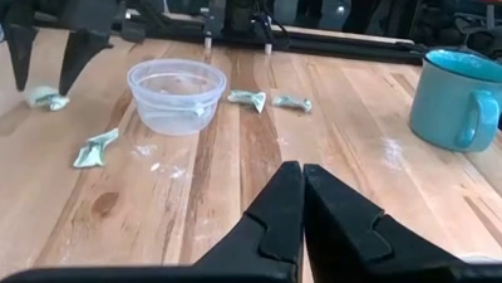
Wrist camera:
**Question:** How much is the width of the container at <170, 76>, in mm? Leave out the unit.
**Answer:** 89

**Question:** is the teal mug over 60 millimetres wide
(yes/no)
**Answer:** yes

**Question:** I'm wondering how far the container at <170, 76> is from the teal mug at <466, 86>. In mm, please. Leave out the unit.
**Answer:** 341

